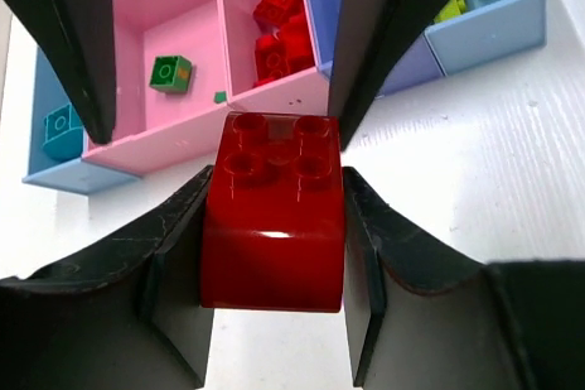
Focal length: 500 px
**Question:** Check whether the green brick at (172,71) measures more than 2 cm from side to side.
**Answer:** yep

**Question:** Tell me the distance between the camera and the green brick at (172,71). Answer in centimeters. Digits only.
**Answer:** 47.5

